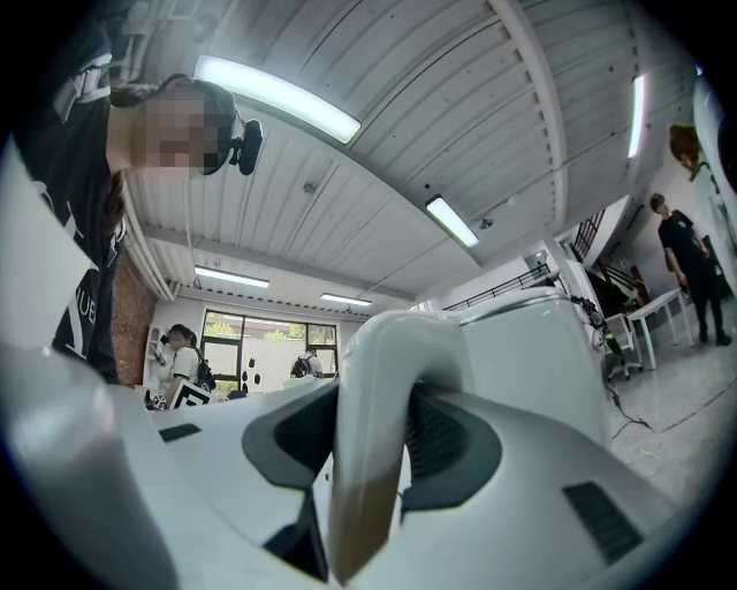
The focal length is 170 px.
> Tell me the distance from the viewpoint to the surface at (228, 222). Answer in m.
1.785 metres
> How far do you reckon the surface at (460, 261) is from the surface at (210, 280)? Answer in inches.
202.1 inches
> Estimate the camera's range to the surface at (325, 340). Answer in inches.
192.2 inches
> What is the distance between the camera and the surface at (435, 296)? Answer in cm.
418.3 centimetres
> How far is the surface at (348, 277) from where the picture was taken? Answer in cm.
338.2 centimetres
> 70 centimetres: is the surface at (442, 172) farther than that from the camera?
yes
